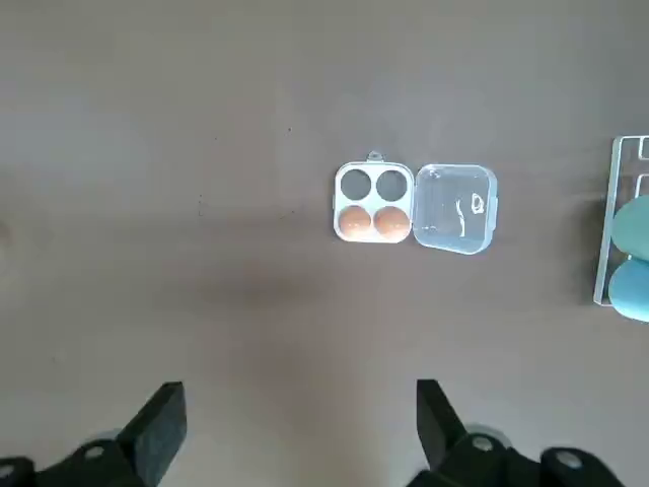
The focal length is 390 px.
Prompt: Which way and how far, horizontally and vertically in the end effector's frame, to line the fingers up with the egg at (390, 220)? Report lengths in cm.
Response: 9.2 centimetres to the right, then 4.5 centimetres up.

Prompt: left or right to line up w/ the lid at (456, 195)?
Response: Right.

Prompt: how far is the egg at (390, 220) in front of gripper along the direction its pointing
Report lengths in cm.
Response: 36.3 centimetres.

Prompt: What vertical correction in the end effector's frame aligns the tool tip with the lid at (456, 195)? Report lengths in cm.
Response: 7.8 centimetres up.

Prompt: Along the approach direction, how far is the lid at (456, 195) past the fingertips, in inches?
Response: 13.9 inches.

